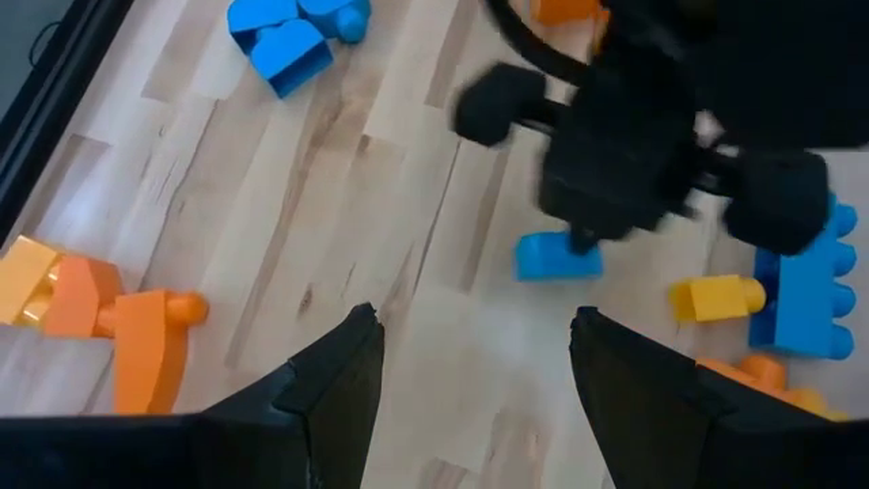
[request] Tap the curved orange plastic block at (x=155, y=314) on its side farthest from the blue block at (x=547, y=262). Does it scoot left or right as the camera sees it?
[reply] Right
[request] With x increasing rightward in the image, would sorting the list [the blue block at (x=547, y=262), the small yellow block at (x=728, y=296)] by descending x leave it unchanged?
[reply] No
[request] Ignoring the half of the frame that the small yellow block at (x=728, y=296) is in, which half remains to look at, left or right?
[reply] Left
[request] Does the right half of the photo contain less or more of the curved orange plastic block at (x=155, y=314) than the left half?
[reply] Less
